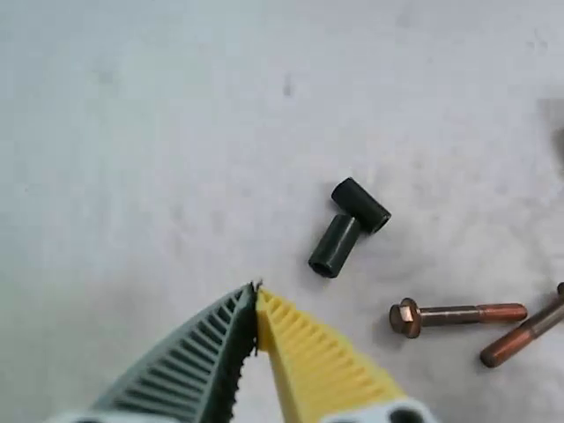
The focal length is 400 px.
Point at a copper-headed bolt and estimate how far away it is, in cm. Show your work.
Location: (408, 317)
Edges: (389, 318), (525, 318)
Span in the image = 525 - 389 = 136 px
Physical span: about 7.2 cm
Depth = focal length * physical span / span in the image = 400 * 7.2 / 136 = 21.2 cm
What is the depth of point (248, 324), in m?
0.112
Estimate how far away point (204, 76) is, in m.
0.289
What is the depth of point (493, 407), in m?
0.191
